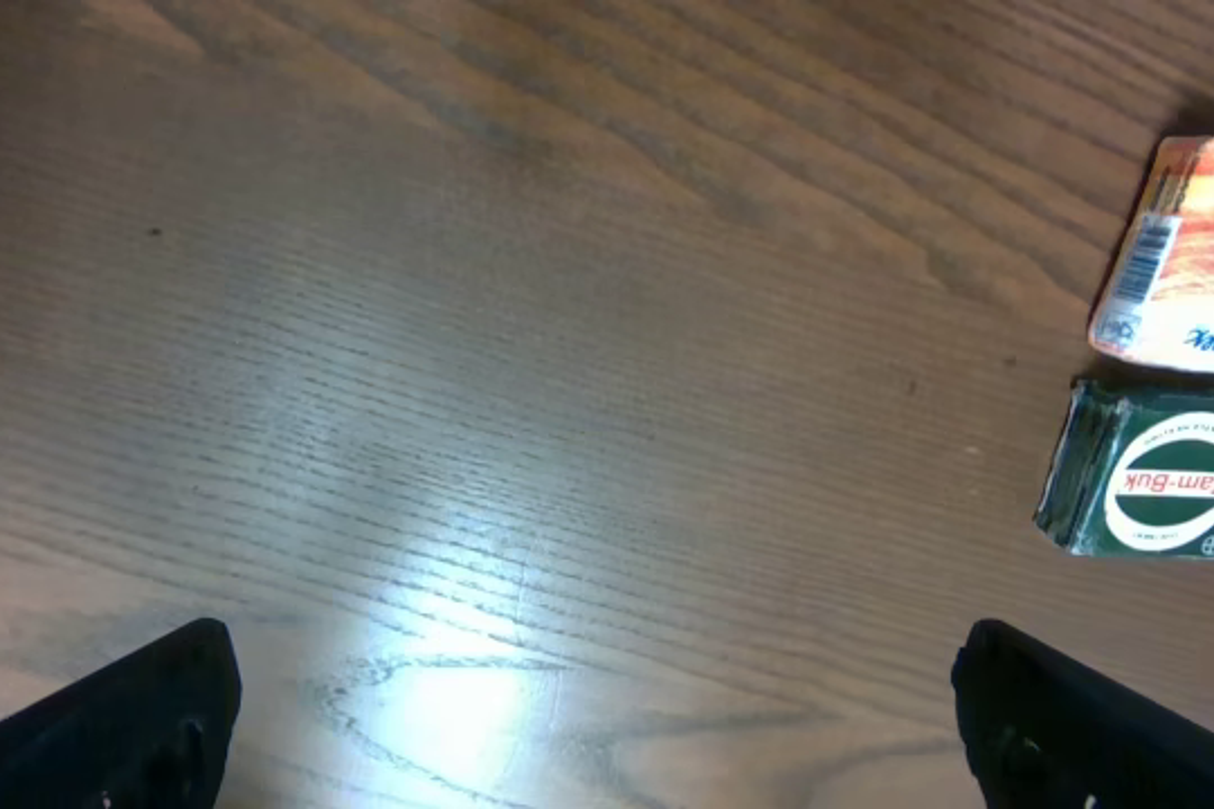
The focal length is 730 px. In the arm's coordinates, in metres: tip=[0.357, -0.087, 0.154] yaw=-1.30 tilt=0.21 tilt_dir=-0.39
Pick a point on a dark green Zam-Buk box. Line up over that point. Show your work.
Dark green Zam-Buk box: pixel (1156, 452)
Where the gripper would land: (525, 367)
Offset right in the picture ≈ 0.221 m
Offset up in the picture ≈ -0.029 m
Picture right, in the arm's axes = (cos(yaw), sin(yaw)) = (cos(-1.30), sin(-1.30)) = (0.267, -0.964)
Picture up, in the arm's axes = (-sin(yaw), cos(yaw)) = (0.964, 0.267)
Move = offset right × picture right + offset up × picture up = 0.221 × (0.267, -0.964) + (-0.029) × (0.964, 0.267) = (0.031, -0.221) m
New position = tip + move = (0.357, -0.087) + (0.031, -0.221) = (0.388, -0.308) m
Distance to move = √(0.031² + (-0.221)²) = 0.223 m
Lined up before the move (within 0.02 m)? 0.223 ≥ 0.02, so no
